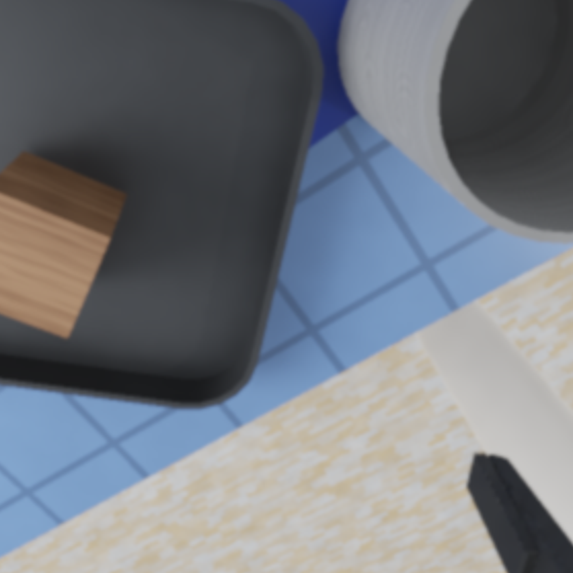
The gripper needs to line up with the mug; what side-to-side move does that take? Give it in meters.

right 0.120

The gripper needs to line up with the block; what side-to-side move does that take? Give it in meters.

left 0.062

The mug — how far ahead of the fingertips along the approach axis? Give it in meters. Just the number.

0.134

